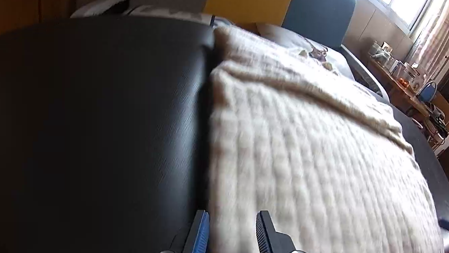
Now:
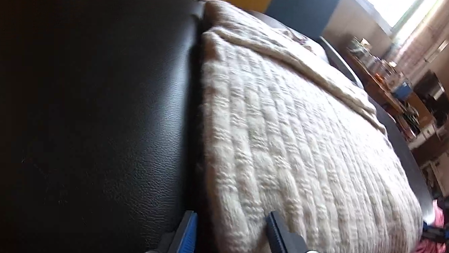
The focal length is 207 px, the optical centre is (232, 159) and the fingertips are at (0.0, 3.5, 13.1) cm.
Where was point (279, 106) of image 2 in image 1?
[293, 155]
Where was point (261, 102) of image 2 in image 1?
[273, 155]
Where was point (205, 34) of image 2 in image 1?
[213, 73]
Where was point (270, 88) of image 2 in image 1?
[284, 134]
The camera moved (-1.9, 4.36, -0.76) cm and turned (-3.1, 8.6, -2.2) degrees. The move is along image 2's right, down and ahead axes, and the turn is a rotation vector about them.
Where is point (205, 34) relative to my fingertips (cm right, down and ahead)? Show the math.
In image 1: (213, 73)
Lens distortion: too large to triangulate
Depth ~ 23.2 cm
Right of the camera ~ -3.5 cm
Down from the camera ~ -16.4 cm
Offset = (right, down, depth) - fingertips = (-3.5, -16.4, 23.2) - (0.0, 3.5, 13.1) = (-3.5, -19.9, 10.1) cm
Between the fingers? no
